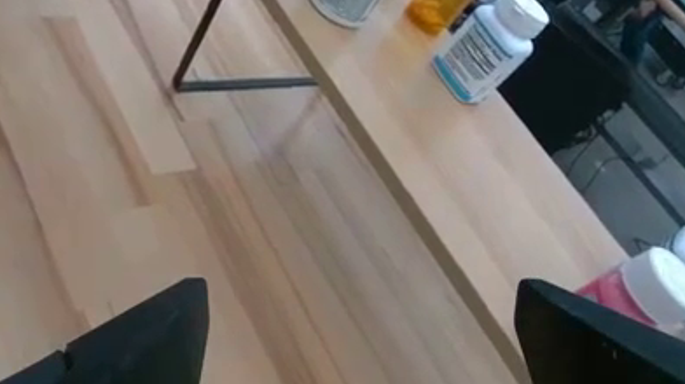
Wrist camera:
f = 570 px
1. How would the fingertips need to move, in mm along the camera axes x right, y up, z forward, to reach the pink bottle? Give x, y, z.
159, -26, 178
